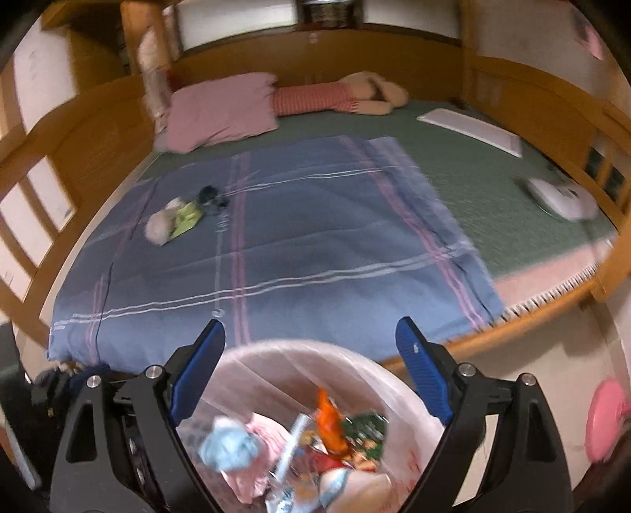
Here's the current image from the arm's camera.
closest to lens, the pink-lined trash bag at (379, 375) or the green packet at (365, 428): The pink-lined trash bag.
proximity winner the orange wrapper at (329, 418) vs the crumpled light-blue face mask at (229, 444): The crumpled light-blue face mask.
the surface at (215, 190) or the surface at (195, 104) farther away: The surface at (195, 104).
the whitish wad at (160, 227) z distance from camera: 435 millimeters.
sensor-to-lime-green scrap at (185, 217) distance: 476 millimeters.
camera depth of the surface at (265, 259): 405 millimeters.
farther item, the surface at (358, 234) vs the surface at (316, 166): The surface at (316, 166).
